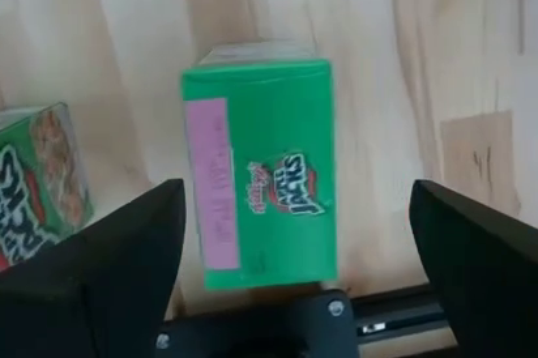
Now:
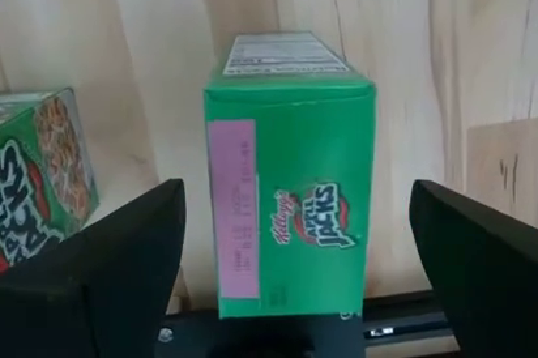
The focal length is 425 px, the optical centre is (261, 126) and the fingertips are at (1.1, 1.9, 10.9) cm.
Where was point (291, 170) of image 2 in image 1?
[262, 143]
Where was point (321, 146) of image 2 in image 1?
[287, 120]
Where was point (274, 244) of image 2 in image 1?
[251, 214]
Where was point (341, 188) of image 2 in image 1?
[308, 158]
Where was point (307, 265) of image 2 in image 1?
[282, 233]
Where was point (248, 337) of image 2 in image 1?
[244, 341]
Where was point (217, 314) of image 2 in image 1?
[209, 319]
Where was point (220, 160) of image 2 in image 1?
[196, 137]
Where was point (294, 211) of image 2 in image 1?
[266, 182]
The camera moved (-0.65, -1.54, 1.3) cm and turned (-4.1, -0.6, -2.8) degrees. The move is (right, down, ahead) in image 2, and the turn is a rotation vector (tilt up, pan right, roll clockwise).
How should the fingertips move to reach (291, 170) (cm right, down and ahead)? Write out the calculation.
Same point in image 1: (262, 143)
Lens distortion: small
Corrected for the turn = (262, 143) rotated by (4.1, 0.6, 2.8) degrees = (266, 113)
Shift in y = 113 - 170 = -57 px
Pixels from centre = 113 - 126 = -13 px
Depth = (focal length * move down - pixels from centre * move ahead) / shift = (425 * (-1.54) - (-13) * 1.3) / (-57) = (-654.5 - (-16.9)) / (-57) = -637.6 / (-57) = 11.2 cm
Right of the camera = (x - centre x) * depth / focal length = (291 - 261) * 11.2 / 425 = 0.8 cm
Down from the camera = (y - centre y) * depth / focal length = (170 - 126) * 11.2 / 425 = 1.2 cm
From the fingertips = (right, down, depth) - fingertips = (0.8, 1.2, 11.2) - (1.1, 1.9, 10.9) = (-0.3, -0.7, 0.3) cm
Between the fingers? maybe
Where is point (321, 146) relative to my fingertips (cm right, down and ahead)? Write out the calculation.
Same point in image 1: (287, 120)
Lens distortion: small
Corrected for the turn = (287, 120) rotated by (4.1, 0.6, 2.8) degrees = (293, 91)
Shift in y = 91 - 146 = -55 px
Pixels from centre = 91 - 126 = -35 px
Depth = (focal length * move down - pixels from centre * move ahead) / shift = (425 * (-1.54) - (-35) * 1.3) / (-55) = (-654.5 - (-45.5)) / (-55) = -609 / (-55) = 11.1 cm
Right of the camera = (x - centre x) * depth / focal length = (321 - 261) * 11.1 / 425 = 1.6 cm
Down from the camera = (y - centre y) * depth / focal length = (146 - 126) * 11.1 / 425 = 0.5 cm
From the fingertips = (right, down, depth) - fingertips = (1.6, 0.5, 11.1) - (1.1, 1.9, 10.9) = (0.5, -1.4, 0.2) cm
Between the fingers? maybe
